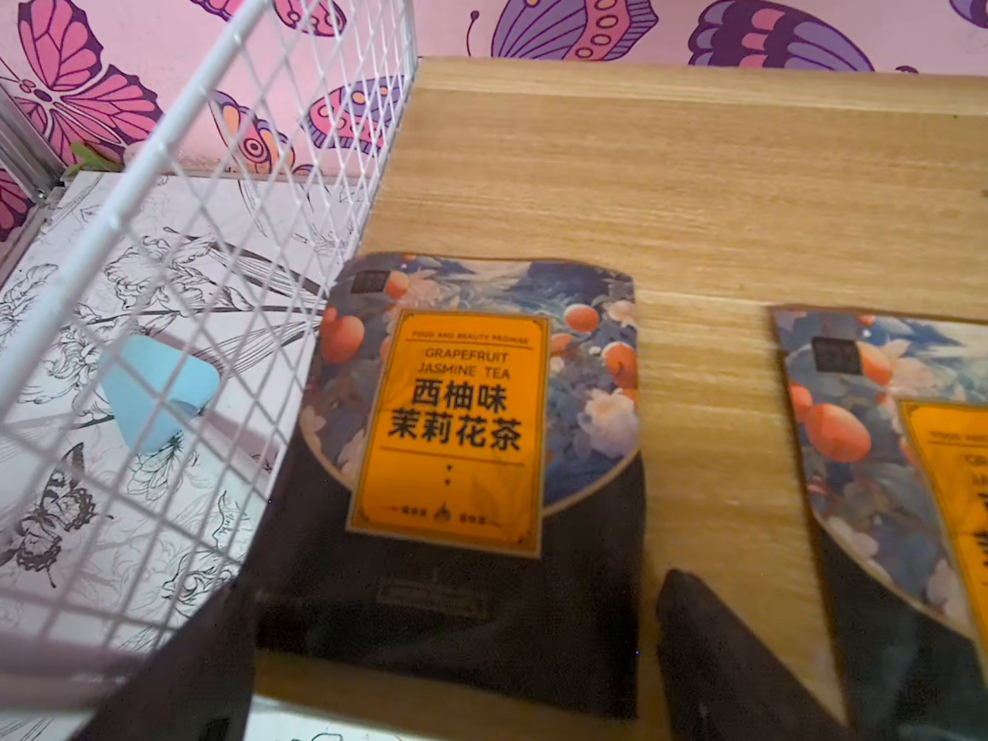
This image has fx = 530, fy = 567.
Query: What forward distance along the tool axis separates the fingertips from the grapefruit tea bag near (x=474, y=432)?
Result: 30 mm
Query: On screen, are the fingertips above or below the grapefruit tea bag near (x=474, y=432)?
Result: Below
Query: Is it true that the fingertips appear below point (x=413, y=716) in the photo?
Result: No
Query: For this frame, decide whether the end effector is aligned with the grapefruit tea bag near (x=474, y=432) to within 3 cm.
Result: Yes
